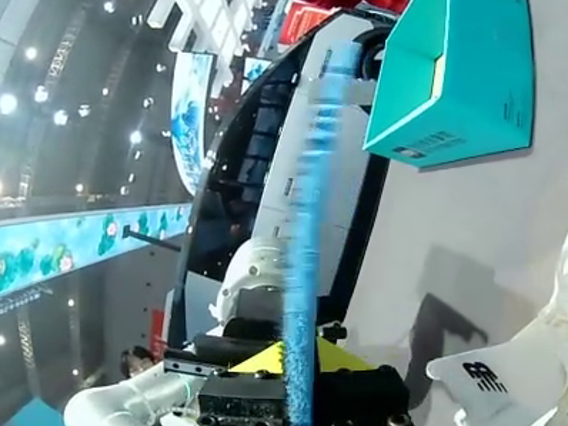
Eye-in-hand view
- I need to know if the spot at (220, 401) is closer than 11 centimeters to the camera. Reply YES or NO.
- YES.
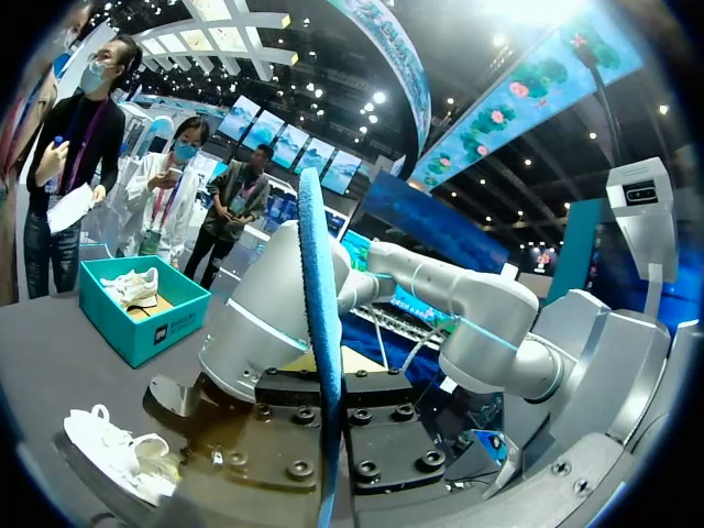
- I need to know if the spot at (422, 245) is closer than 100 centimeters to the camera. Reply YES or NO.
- NO.
